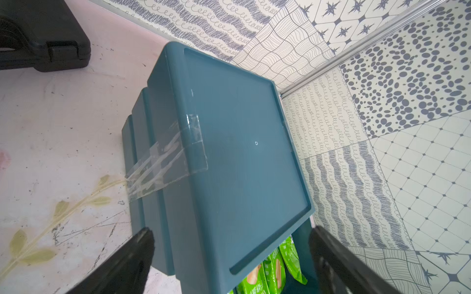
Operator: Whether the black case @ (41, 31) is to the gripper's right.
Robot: nope
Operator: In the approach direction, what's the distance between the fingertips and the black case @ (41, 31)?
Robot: 20.0 centimetres
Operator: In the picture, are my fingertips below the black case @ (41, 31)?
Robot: yep
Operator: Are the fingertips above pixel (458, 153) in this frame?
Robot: nope
